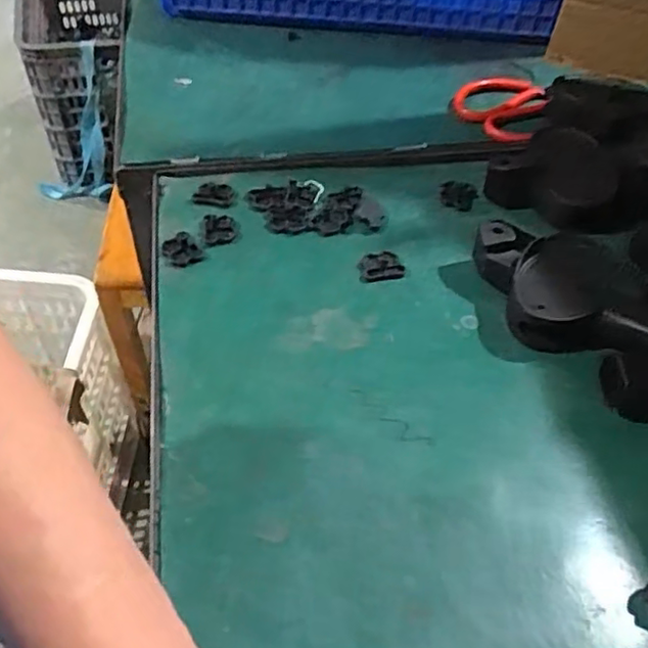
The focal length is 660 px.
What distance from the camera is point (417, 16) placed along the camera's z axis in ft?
2.264

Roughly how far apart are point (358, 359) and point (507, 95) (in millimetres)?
336

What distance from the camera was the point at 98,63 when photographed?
4.730 ft

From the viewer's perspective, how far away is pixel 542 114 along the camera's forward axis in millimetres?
586

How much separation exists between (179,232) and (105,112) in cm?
115.8

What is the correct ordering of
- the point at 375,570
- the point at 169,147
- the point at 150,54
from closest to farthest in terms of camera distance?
the point at 375,570
the point at 169,147
the point at 150,54

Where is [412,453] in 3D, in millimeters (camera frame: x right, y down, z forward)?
(53, 78, 398)

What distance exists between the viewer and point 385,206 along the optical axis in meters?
0.527

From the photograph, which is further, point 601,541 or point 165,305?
point 165,305

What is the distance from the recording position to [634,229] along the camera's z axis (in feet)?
1.627

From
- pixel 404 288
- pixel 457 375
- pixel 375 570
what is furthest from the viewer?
pixel 404 288

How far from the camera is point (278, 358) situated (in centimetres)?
43.6

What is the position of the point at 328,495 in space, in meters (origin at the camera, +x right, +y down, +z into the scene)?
(0.003, 0.098, 0.377)

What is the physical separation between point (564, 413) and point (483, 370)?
5.7 cm

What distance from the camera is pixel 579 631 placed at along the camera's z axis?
0.339 m

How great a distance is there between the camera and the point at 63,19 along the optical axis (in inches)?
71.99

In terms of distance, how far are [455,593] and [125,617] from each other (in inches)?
7.71

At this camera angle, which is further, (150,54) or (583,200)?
(150,54)

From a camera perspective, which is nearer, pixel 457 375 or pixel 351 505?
pixel 351 505

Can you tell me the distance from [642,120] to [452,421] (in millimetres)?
290

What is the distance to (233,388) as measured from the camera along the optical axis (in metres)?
0.422

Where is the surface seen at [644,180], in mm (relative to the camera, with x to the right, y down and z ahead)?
(237, -106, 487)

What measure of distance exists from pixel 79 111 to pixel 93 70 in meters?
0.104
